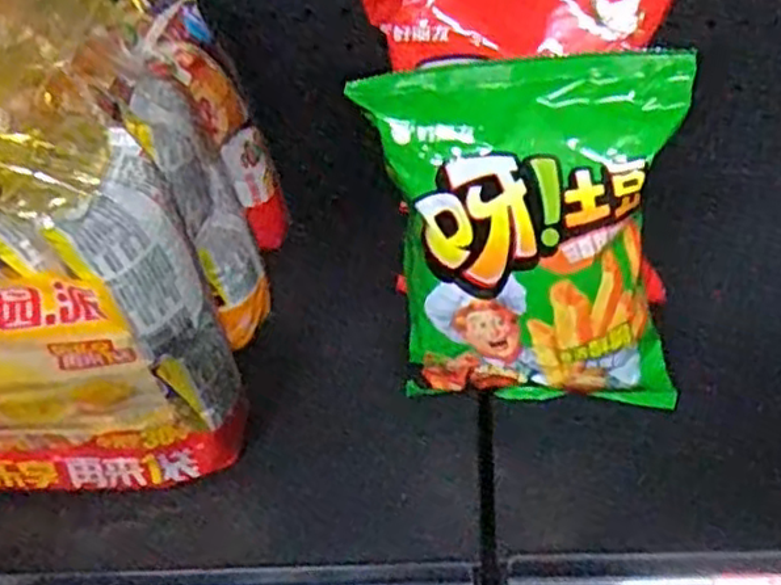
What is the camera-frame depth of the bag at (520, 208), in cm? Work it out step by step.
Opposite edges: (520, 60), (520, 401)
Actual span across the line of sight: about 16.9 cm
Span in the image = 401 - 60 = 341 px
Focal length: about 850 px
Depth = focal length * actual span / span in the image = 850 * 16.9 / 341 = 42.1 cm
